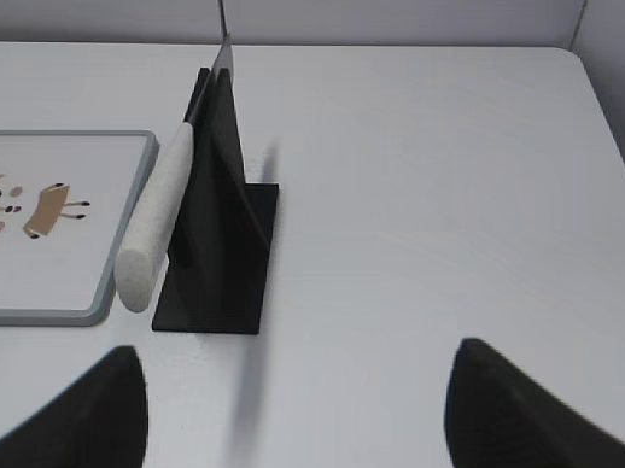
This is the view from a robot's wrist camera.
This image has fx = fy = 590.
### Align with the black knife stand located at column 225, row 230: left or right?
Left

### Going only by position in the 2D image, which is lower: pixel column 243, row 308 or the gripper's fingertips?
The gripper's fingertips

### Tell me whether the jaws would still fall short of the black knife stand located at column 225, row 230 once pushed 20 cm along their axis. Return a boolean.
True

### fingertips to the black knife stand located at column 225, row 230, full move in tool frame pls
4.9 cm left, 8.3 cm down, 31.0 cm forward

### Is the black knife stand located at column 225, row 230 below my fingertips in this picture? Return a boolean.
False

